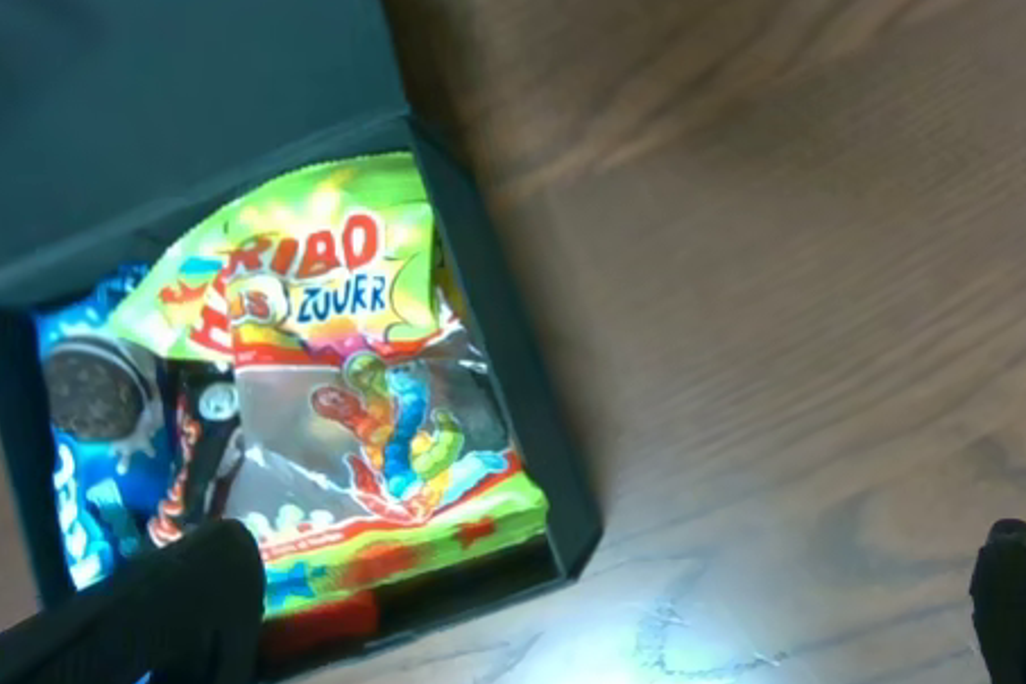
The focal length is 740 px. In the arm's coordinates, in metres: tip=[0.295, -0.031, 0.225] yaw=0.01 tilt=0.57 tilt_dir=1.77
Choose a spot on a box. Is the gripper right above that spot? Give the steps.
Box: at (171, 44)
Where the gripper would land: (677, 458)
Gap right in the image: about -0.212 m
Gap up in the image: about 0.173 m
Image right, in the arm's axes = (cos(yaw), sin(yaw)) = (cos(0.01), sin(0.01)) = (1.000, 0.010)
Image up, in the arm's axes = (-sin(yaw), cos(yaw)) = (-0.010, 1.000)
Move = gap right * image right + gap up * image up = -0.212 * (1.000, 0.010) + 0.173 * (-0.010, 1.000) = (-0.214, 0.171) m
Target = tip + move = (0.295, -0.031) + (-0.214, 0.171) = (0.081, 0.140) m
Length of the move = sqrt((-0.214)^2 + 0.171^2) = 0.274 m
Lined up (within 0.02 m)? 0.274 >= 0.02, so no
